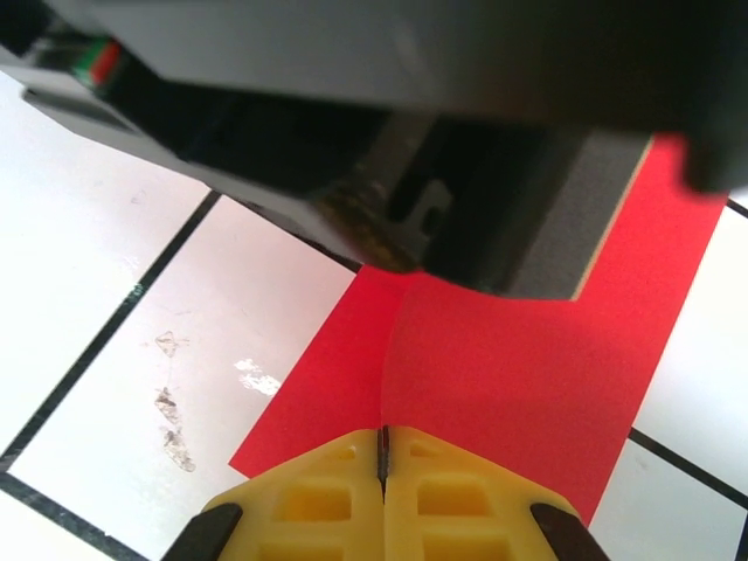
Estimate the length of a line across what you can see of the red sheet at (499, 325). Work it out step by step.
True size ≈ 9.7 cm
Endpoints: (365, 268), (646, 387)
Size in the image = sqrt((646 - 365)^2 + (387 - 268)^2) = 305 px
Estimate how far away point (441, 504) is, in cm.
7.2
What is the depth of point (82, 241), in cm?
13.8
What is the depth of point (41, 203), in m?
0.140
